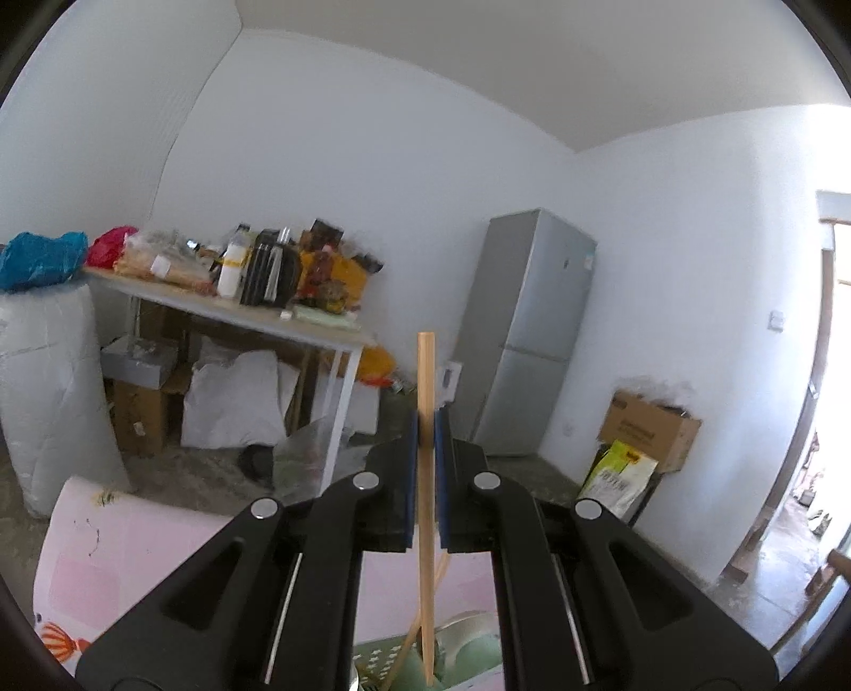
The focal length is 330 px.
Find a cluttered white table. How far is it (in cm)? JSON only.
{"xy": [240, 314], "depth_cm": 83.5}
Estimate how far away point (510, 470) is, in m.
1.960
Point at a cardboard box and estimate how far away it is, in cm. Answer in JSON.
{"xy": [649, 431], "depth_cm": 127.7}
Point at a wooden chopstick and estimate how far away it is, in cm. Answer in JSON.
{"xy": [426, 372], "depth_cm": 13.7}
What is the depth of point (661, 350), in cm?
158.3
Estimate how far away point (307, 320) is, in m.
0.977
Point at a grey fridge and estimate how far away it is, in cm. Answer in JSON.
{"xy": [532, 330], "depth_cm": 200.9}
